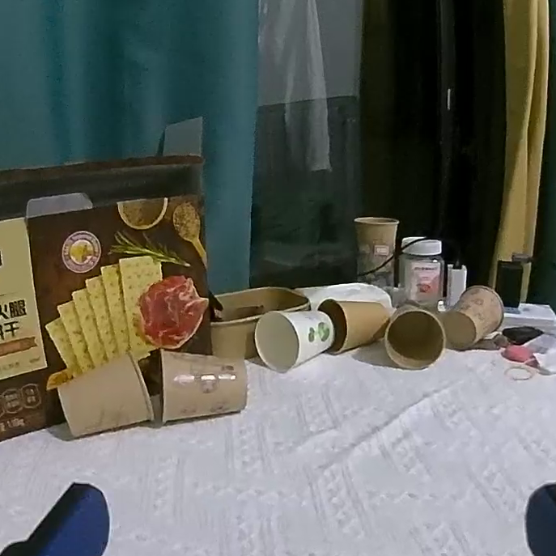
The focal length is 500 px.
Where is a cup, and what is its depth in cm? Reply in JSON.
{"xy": [287, 337], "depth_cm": 58.8}
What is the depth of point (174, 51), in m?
0.52
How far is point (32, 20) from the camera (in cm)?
41.2
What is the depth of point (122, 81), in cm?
52.6
